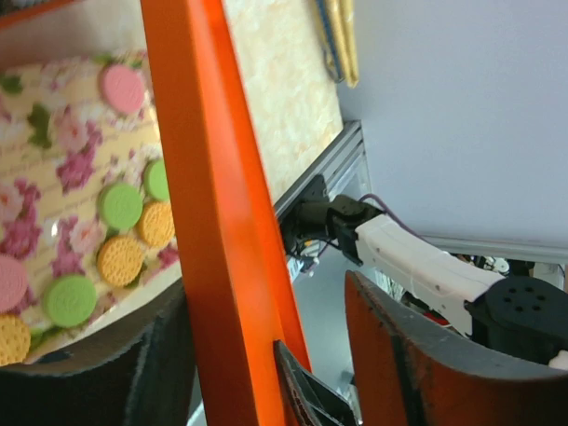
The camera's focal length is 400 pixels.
To move the floral tray located at [2, 146] toward the frame edge it is already nearest, should the wrist yaw right or left?
Answer:
right
Would tapping the floral tray located at [2, 146] from the left move it closer to the middle of the image?
Answer:
yes
